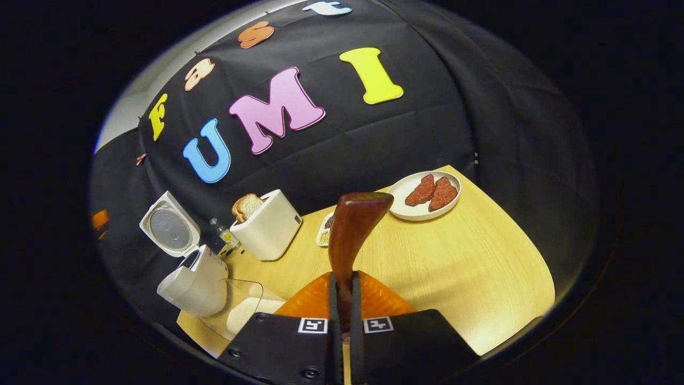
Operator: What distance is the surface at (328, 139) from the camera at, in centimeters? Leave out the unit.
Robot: 60.2
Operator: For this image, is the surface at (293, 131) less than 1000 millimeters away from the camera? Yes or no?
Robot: Yes.
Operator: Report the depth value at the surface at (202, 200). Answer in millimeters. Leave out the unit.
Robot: 740
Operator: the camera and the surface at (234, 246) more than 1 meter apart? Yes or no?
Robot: No.
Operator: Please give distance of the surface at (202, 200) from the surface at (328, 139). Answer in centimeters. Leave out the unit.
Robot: 81.4
